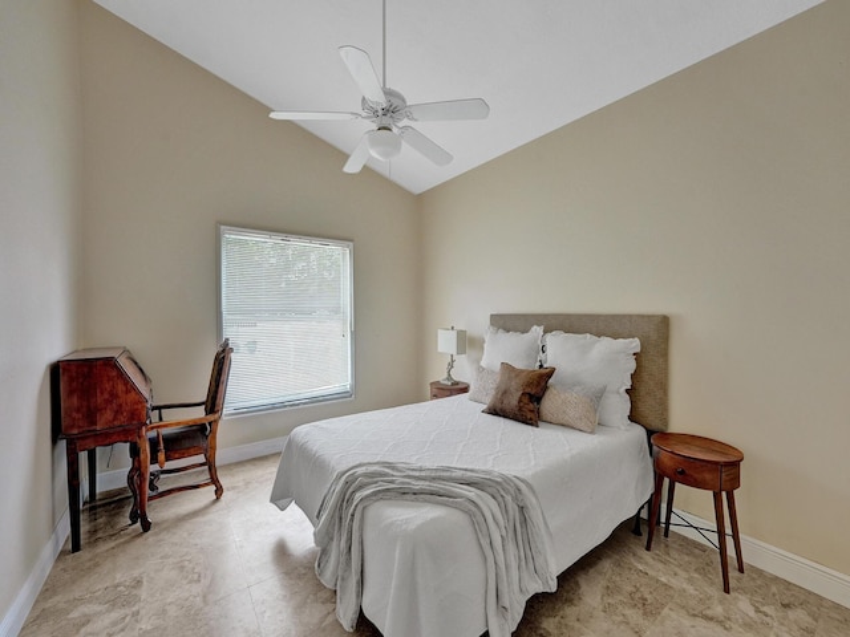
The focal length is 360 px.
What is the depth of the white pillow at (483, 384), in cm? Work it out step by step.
Edge pixels: (487, 368), (476, 402)
Actual size ≈ 28.0 cm
Size in pixels = √((487 - 476)² + (402 - 368)²) = 36 px
Distance from the camera = focal length × actual size / size in pixels = 360 × 28.0 / 36 = 280.0 cm
